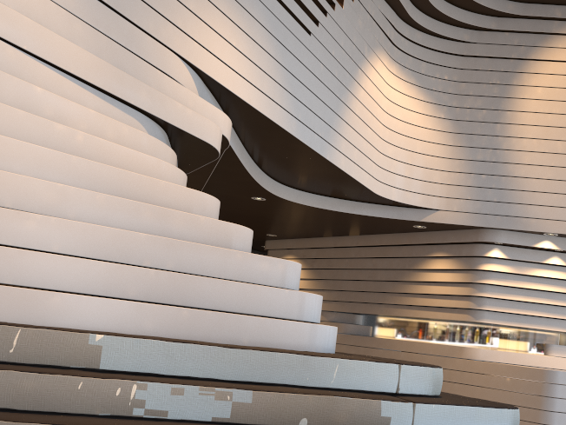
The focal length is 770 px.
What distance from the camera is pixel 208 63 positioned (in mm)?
6007

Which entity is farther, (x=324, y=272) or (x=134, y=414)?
(x=324, y=272)

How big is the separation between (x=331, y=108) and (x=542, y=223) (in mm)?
3633

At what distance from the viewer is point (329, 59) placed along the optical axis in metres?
8.18

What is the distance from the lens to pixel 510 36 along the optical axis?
10.5 metres

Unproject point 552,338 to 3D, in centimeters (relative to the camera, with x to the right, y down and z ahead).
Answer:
(400, 186, 1104)

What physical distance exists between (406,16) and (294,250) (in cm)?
524

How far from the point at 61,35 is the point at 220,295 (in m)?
1.76

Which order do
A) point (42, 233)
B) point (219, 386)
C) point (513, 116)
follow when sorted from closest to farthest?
point (219, 386)
point (42, 233)
point (513, 116)

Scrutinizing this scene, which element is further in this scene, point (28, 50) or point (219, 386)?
point (28, 50)

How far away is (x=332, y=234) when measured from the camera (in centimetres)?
1273

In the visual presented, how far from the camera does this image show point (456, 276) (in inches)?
428

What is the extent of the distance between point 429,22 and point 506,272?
3562mm

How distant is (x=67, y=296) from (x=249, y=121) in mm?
3816

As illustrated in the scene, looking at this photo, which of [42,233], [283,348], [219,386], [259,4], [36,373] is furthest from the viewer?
[259,4]

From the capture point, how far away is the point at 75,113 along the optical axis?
4.46 m

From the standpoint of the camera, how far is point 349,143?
882cm

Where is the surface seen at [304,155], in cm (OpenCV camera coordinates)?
(23, -60, 821)

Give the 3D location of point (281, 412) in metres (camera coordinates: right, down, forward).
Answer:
(-0.01, 0.94, 3.56)

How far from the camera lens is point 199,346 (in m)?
3.66

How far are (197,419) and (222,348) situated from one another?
1.32 ft

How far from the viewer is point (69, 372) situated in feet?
10.9

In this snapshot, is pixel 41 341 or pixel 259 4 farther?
pixel 259 4
